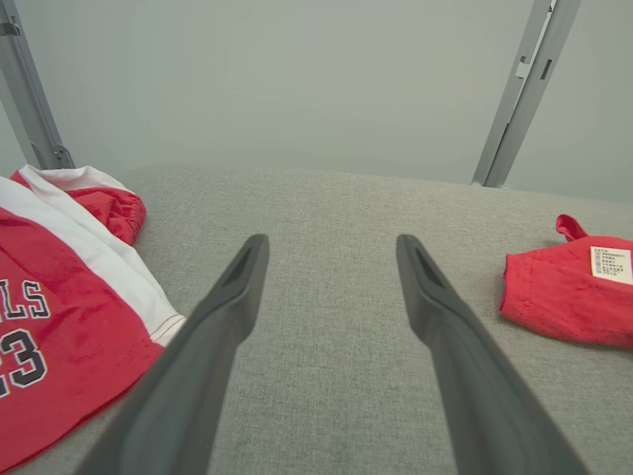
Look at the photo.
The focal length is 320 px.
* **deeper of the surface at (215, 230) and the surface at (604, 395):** surface at (215, 230)
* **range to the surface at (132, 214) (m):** 0.274
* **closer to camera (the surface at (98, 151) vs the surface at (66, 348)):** surface at (66, 348)
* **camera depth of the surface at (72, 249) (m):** 0.210
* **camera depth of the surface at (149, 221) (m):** 0.307
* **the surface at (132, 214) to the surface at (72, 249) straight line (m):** 0.070
